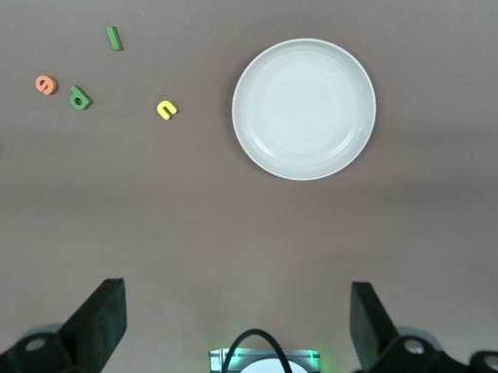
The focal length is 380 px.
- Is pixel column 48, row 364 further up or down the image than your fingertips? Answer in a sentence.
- In the image, pixel column 48, row 364 appears further down.
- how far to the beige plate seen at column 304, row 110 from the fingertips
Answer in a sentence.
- The beige plate is 406 mm away.
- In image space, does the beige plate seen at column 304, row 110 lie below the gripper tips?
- No.
